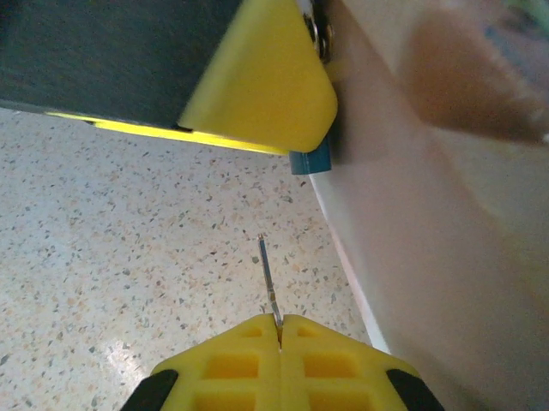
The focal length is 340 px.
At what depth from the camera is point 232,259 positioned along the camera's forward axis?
17.1 cm

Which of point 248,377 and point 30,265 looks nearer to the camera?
point 248,377

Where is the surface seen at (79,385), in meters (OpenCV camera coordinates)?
(-0.093, 0.084, 0.157)

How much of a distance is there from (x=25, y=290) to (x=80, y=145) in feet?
0.324

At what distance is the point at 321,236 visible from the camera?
0.549ft

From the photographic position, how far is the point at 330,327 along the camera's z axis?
0.148 metres

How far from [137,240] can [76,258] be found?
37 mm

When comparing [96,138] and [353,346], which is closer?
[353,346]

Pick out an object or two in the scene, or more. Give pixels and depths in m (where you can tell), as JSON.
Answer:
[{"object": "key", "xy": [268, 278]}, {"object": "padlock", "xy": [309, 161], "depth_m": 0.092}]

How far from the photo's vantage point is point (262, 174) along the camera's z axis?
0.624 ft

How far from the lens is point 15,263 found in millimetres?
195

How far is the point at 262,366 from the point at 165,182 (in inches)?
6.13

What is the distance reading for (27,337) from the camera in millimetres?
172

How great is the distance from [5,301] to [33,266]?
22 millimetres

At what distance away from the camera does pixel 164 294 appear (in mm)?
169

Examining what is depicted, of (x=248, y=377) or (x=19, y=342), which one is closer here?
(x=248, y=377)

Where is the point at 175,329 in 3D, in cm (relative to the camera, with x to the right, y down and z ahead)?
(-4.8, 5.8, 16.1)

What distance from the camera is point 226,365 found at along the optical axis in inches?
2.89
